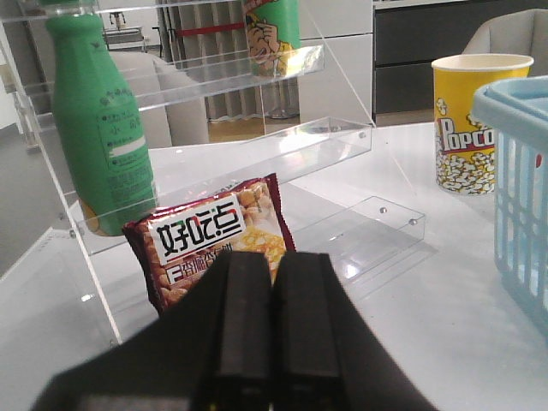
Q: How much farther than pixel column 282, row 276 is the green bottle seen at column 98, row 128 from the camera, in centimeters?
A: 23.2 cm
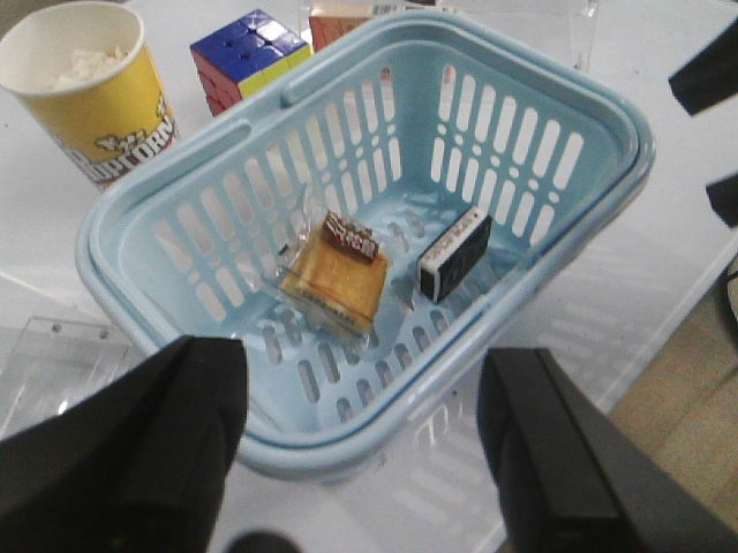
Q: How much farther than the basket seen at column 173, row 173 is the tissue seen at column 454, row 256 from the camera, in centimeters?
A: 9.0 cm
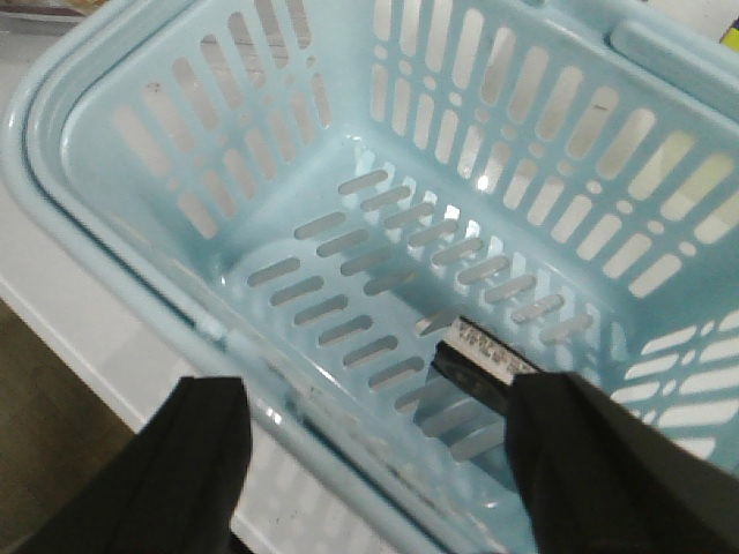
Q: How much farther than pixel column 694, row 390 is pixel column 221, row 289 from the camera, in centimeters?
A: 13.4 cm
